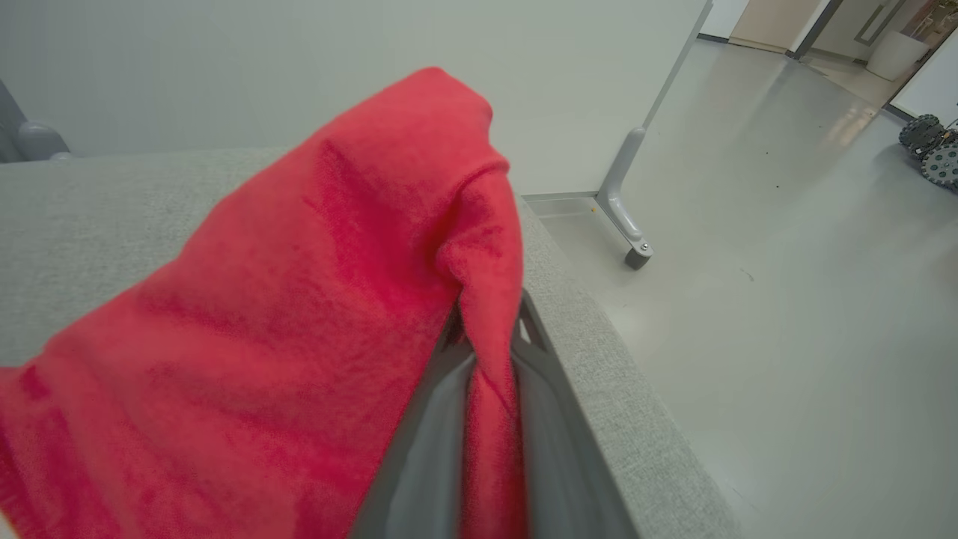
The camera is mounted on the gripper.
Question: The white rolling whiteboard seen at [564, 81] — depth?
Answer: 25.0 inches

